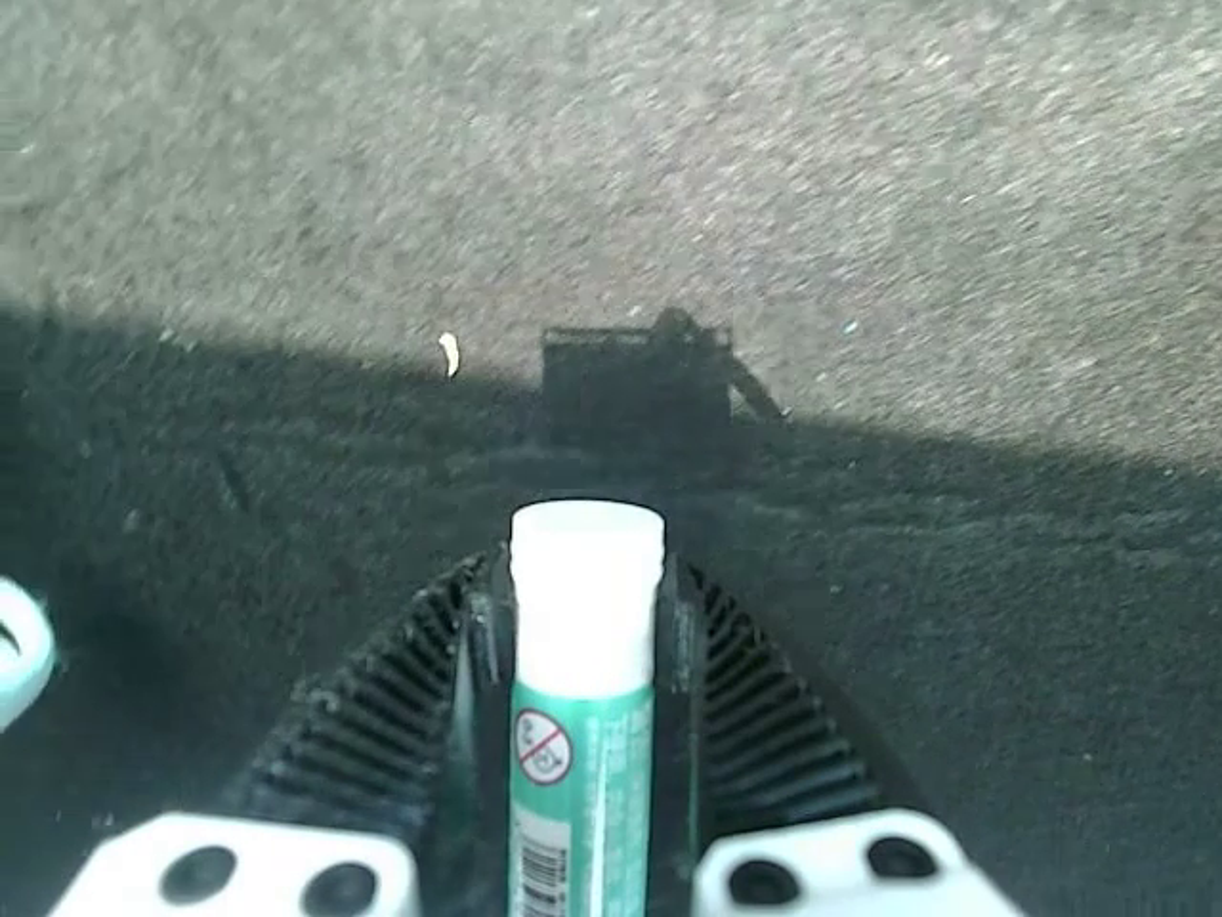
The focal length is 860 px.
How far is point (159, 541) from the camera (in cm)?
19.5
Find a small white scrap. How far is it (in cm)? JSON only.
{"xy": [447, 339], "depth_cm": 17.5}
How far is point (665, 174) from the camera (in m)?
0.162
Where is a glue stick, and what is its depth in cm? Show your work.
Position in the image: (587, 558)
Edges: (513, 708), (652, 709)
Apparent size = sqrt((652 - 513)^2 + (709 - 708)^2) = 139 px
Actual size ≈ 2.0 cm
Depth = focal length * actual size / apparent size = 860 * 2.0 / 139 = 12.4 cm
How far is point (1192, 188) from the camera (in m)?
0.160
